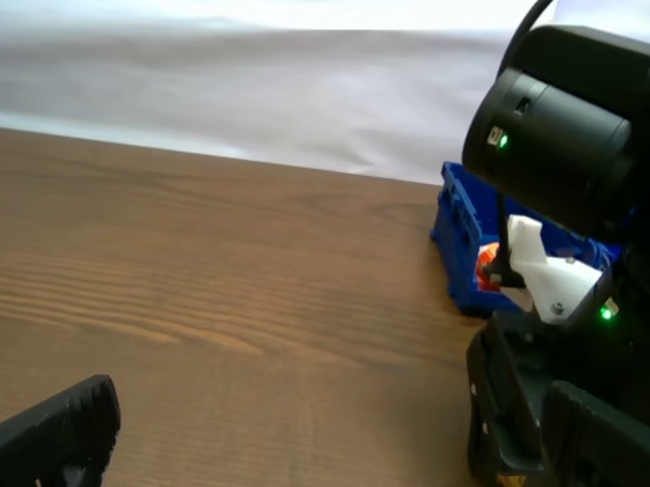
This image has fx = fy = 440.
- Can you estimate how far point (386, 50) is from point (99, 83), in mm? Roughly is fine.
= 379
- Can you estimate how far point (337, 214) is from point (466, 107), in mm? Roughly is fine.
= 215
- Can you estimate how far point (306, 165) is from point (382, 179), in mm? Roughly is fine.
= 107
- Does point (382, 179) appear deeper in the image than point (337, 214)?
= Yes.
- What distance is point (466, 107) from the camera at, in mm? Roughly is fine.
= 550
